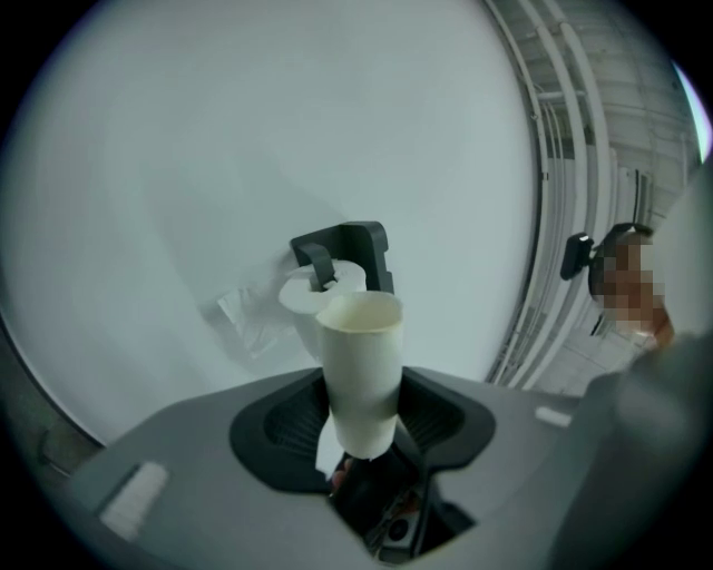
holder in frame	Yes.
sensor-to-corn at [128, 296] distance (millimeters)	Not found.
